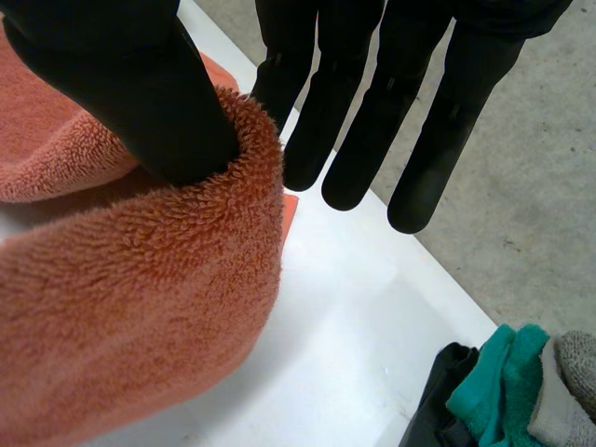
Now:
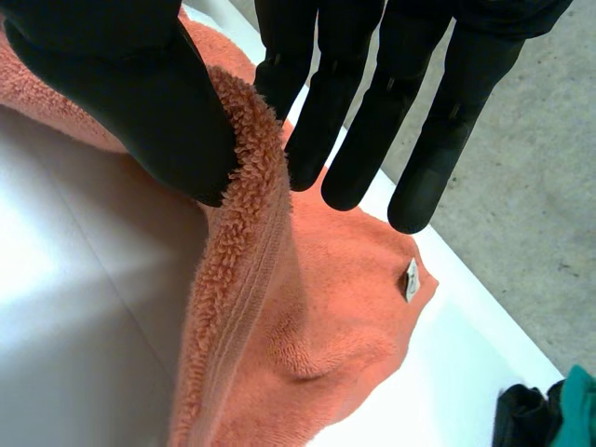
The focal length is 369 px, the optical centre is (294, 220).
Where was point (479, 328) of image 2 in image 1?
[428, 299]
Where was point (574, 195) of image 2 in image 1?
[513, 177]
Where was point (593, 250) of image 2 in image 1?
[532, 227]
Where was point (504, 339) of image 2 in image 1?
[453, 309]
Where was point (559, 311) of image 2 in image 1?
[505, 283]
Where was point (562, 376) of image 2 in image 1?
hidden
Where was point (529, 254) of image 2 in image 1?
[478, 233]
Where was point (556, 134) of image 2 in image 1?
[496, 123]
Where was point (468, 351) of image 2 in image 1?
[414, 317]
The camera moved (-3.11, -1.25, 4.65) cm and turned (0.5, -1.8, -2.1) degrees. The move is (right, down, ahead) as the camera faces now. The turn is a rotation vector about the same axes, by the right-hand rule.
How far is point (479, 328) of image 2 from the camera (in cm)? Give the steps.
In image 1: (428, 299)
Lens distortion: small
Without the rotation = (428, 299) rotated by (-0.5, 1.8, 2.1) degrees = (438, 308)
Disparity in x = 438 − 479 = -41 px
Pixels from centre = 438 − 294 = 144 px
Depth = (focal length × move right − pixels from centre × move ahead) / disparity = (369 × (-3.11) − 144 × 4.65) / (-41) = (-1147.59 − 669.6) / (-41) = -1817.19 / (-41) = 44.3 cm
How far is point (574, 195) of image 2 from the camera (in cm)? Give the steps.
In image 1: (513, 177)
Lens distortion: small
Without the rotation = (513, 177) rotated by (-0.5, 1.8, 2.1) degrees = (530, 188)
Disparity in x = 530 − 574 = -44 px
Pixels from centre = 530 − 294 = 236 px
Depth = (focal length × move right − pixels from centre × move ahead) / disparity = (369 × (-3.11) − 236 × 4.65) / (-44) = (-1147.59 − 1097.4) / (-44) = -2244.99 / (-44) = 51.0 cm
